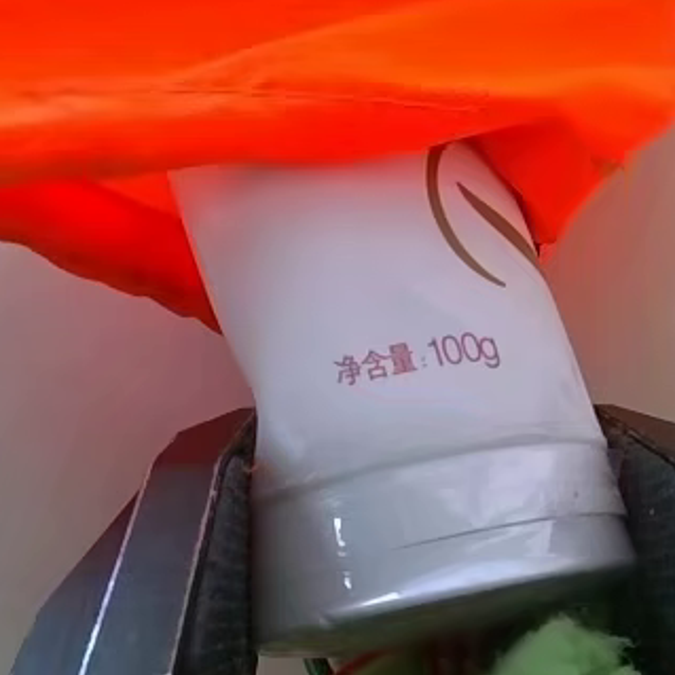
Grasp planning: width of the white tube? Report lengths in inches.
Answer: 1.3 in, roughly.
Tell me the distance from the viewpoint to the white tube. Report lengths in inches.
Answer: Approximately 3.2 in.
